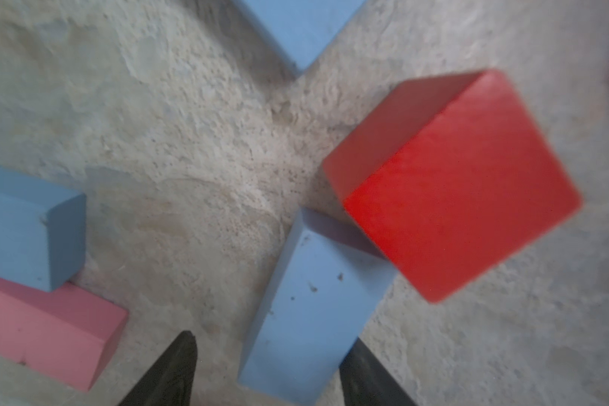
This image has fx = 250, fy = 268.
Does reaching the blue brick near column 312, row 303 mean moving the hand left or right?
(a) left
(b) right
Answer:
(b) right
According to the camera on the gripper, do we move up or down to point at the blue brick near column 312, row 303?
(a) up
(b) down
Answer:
(a) up
